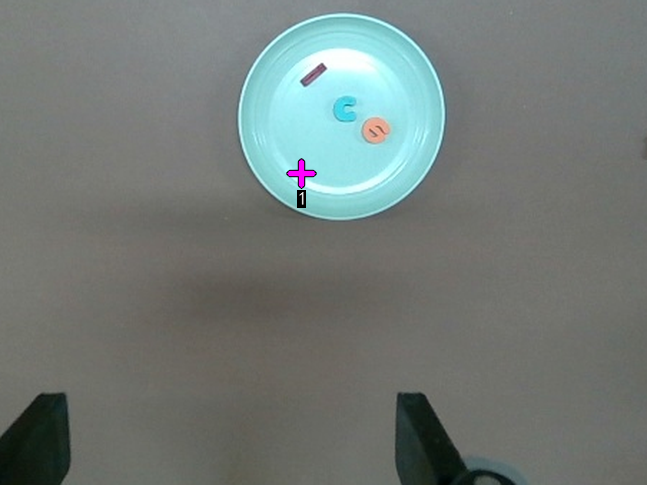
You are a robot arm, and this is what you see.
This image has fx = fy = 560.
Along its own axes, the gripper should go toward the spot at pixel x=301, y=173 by 0.042 metres to the right and 0.049 metres up.
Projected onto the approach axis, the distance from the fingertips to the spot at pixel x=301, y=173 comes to 0.401 metres.
